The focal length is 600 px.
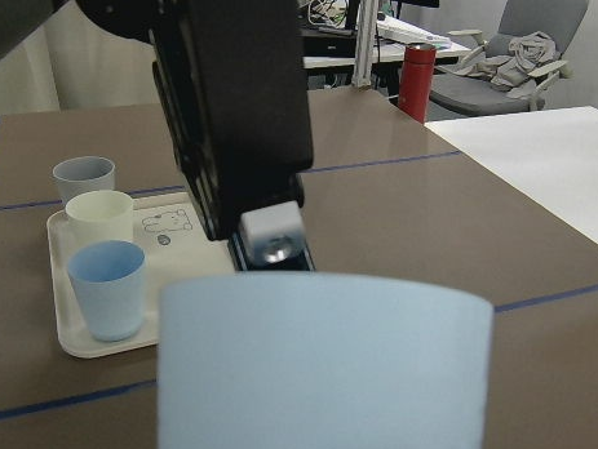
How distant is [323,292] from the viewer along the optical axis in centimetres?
12.7

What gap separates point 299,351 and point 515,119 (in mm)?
1549

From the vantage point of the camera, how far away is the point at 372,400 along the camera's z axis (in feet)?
0.418

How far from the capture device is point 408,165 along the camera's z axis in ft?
3.353

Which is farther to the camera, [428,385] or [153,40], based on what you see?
[153,40]

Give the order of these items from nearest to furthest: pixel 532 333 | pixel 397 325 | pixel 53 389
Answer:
pixel 397 325 → pixel 53 389 → pixel 532 333

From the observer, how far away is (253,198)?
192mm

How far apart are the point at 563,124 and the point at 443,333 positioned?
5.110 ft

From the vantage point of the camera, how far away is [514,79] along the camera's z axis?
2753mm

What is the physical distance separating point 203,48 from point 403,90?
3.794 ft

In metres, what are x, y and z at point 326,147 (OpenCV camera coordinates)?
(0.049, -0.138, 1.077)

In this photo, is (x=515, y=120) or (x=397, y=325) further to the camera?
(x=515, y=120)

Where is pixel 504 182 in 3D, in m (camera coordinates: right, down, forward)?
(0.333, -0.068, 0.983)

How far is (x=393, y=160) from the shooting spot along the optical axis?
104.0 cm

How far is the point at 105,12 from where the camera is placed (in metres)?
0.221

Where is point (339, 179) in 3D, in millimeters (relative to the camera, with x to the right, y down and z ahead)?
(64, -72, 966)

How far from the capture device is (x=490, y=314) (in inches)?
5.24

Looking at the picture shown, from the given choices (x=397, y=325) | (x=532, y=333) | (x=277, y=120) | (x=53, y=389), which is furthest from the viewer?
(x=532, y=333)

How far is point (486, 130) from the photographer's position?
1464mm

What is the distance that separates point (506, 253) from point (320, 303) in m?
0.721

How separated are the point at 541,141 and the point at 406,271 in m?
0.836

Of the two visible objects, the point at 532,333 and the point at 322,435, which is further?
the point at 532,333
